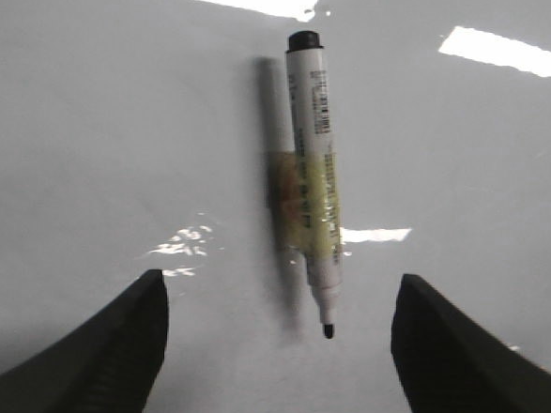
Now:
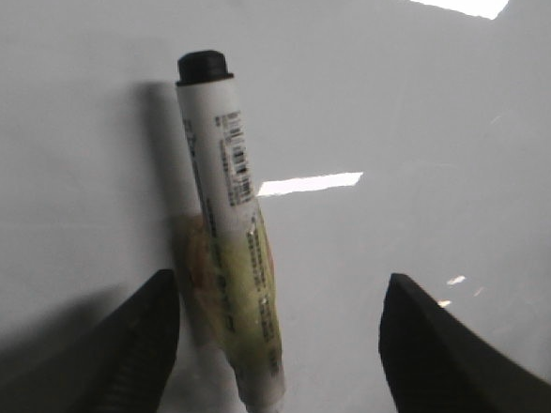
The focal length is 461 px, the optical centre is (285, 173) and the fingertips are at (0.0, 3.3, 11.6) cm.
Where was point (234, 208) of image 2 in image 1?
[317, 135]
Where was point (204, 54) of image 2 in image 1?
[305, 32]
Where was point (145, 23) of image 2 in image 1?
[265, 18]
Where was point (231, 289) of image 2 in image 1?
[310, 194]
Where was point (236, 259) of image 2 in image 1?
[316, 172]
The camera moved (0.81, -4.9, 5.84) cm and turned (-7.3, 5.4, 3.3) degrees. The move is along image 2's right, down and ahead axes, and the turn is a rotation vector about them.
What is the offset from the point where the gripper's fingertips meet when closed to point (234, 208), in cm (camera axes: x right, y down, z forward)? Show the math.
Match in image 1: (317, 135)
Lens distortion: small
Without the rotation = (317, 135) rotated by (7.3, -5.4, -3.3) degrees = (270, 74)
Parallax in y = 74 - 208 = -134 px
Pixels from centre = 74 - 173 = -99 px
Depth = (focal length * move down - pixels from centre * move ahead) / parallax = (461 * (-4.9) - (-99) * 5.84) / (-134) = (-2258.9 - (-578.16)) / (-134) = -1680.74 / (-134) = 12.5 cm
Right of the camera = (x - centre x) * depth / focal length = (234 - 285) * 12.5 / 461 = -1.4 cm
Down from the camera = (y - centre y) * depth / focal length = (208 - 173) * 12.5 / 461 = 0.9 cm
From the fingertips = (right, down, depth) - fingertips = (-1.4, 0.9, 12.5) - (0.0, 3.3, 11.6) = (-1.4, -2.4, 0.9) cm
Between the fingers? no
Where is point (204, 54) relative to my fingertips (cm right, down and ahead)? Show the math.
Match in image 1: (305, 32)
Lens distortion: small
Without the rotation = (305, 32) rotated by (7.3, -5.4, -3.3) degrees = (251, -35)
Parallax in y = -35 - 54 = -89 px
Pixels from centre = -35 - 173 = -208 px
Depth = (focal length * move down - pixels from centre * move ahead) / parallax = (461 * (-4.9) - (-208) * 5.84) / (-89) = (-2258.9 - (-1214.72)) / (-89) = -1044.18 / (-89) = 11.7 cm
Right of the camera = (x - centre x) * depth / focal length = (204 - 285) * 11.7 / 461 = -2.1 cm
Down from the camera = (y - centre y) * depth / focal length = (54 - 173) * 11.7 / 461 = -3.0 cm
From the fingertips = (right, down, depth) - fingertips = (-2.1, -3.0, 11.7) - (0.0, 3.3, 11.6) = (-2.1, -6.3, 0.1) cm
Between the fingers? no
